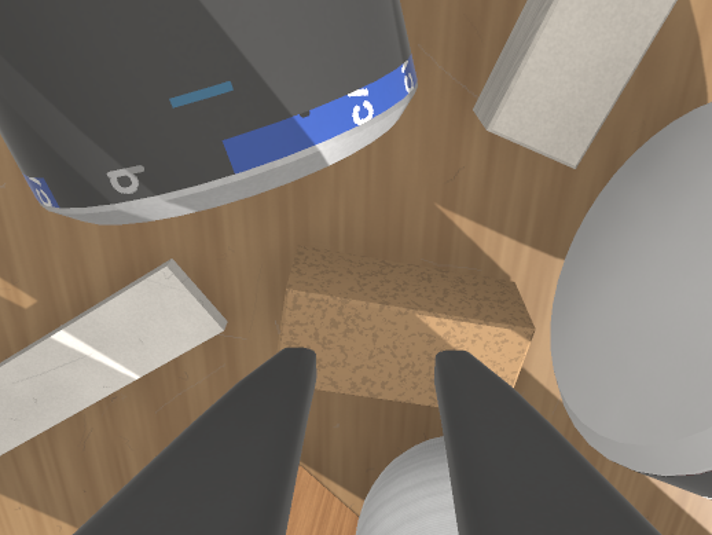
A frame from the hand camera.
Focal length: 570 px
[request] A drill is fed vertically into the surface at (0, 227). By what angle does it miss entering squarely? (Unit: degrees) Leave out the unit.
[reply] 0
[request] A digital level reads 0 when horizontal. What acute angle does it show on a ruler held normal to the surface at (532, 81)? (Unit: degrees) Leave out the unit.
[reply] 90
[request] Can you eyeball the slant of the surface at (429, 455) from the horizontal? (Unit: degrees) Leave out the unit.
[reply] 74
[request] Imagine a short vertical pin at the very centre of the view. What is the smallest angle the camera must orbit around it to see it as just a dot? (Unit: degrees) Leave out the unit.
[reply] 28
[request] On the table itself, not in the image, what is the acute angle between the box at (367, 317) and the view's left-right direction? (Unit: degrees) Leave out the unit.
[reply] 10
